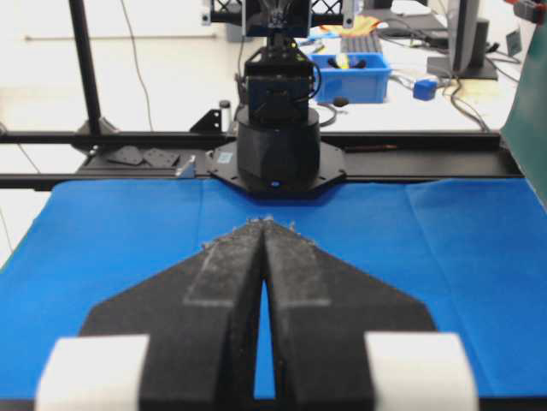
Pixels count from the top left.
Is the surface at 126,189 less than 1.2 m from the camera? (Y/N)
Y
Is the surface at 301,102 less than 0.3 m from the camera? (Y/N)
N
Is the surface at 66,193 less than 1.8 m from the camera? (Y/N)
Y
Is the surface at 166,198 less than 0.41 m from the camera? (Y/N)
N
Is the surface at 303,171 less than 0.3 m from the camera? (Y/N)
N
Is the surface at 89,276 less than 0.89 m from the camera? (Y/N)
Y
